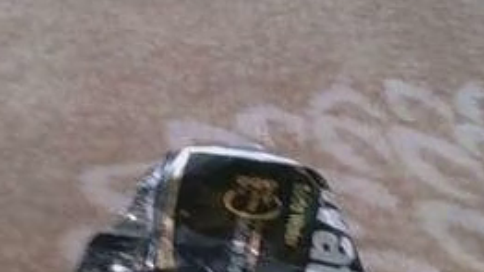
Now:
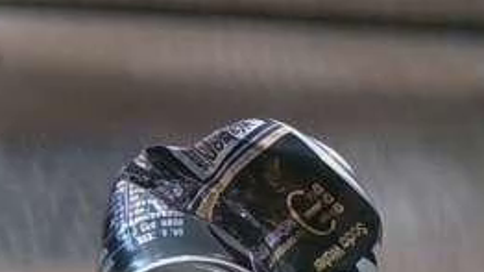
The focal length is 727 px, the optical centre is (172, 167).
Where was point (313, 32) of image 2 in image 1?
out of view
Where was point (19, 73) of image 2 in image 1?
out of view
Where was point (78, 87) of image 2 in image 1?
out of view
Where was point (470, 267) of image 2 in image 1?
out of view
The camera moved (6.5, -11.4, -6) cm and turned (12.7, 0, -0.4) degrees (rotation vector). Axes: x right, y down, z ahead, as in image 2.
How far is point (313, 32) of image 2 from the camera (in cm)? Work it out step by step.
In image 1: out of view, so can't triangulate
Depth by eye ≈ 178.0 cm
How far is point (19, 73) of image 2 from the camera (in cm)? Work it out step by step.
In image 1: out of view, so can't triangulate
Depth by eye ≈ 130.0 cm
